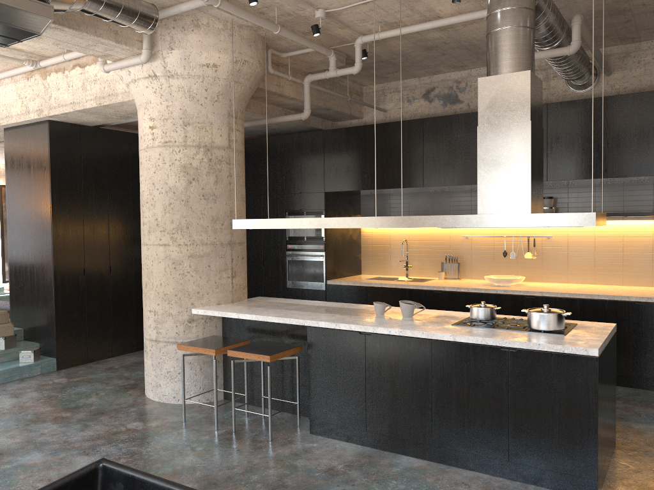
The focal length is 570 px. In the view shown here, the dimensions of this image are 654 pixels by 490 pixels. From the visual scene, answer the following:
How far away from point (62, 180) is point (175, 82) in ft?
8.15

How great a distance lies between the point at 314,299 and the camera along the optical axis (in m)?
7.93

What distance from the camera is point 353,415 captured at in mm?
4440

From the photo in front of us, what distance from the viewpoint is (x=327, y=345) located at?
455cm

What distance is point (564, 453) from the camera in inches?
142

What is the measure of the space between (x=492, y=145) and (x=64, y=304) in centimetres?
544

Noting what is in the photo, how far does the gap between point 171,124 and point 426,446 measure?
3.67 metres

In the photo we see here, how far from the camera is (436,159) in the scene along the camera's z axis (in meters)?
6.88

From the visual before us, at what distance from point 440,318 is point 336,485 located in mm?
1604

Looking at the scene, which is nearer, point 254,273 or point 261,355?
point 261,355

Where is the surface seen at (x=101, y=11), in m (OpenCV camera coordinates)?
(-1.65, -1.71, 4.14)

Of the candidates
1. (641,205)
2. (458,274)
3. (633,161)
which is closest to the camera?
(633,161)

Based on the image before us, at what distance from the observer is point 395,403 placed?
13.9ft

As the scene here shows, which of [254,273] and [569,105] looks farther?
[254,273]

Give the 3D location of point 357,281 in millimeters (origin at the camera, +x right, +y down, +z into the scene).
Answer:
(423, 492, 7727)

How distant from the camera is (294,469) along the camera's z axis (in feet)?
13.2

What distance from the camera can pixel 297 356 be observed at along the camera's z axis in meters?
4.84

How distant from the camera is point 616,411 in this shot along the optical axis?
16.8ft

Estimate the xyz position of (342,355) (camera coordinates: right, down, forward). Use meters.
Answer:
(0.12, 0.88, 4.47)

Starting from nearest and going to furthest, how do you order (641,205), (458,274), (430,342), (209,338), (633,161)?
(430,342) < (209,338) < (633,161) < (641,205) < (458,274)

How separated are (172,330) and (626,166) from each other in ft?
15.9

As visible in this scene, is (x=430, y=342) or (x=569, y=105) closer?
(x=430, y=342)

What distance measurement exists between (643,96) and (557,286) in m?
2.33
